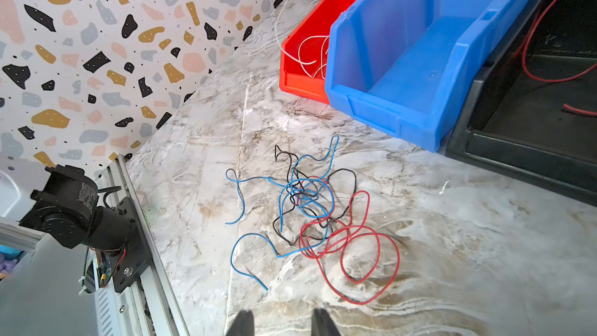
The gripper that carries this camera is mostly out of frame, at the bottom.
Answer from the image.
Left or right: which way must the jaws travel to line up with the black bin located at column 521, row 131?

right

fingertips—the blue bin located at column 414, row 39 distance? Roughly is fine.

approximately 0.42 m

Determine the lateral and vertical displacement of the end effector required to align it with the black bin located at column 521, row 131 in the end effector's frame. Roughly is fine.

right by 0.24 m and up by 0.03 m

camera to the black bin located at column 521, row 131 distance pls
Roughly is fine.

approximately 0.24 m

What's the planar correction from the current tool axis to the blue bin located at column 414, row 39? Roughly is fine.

right by 0.20 m and up by 0.11 m

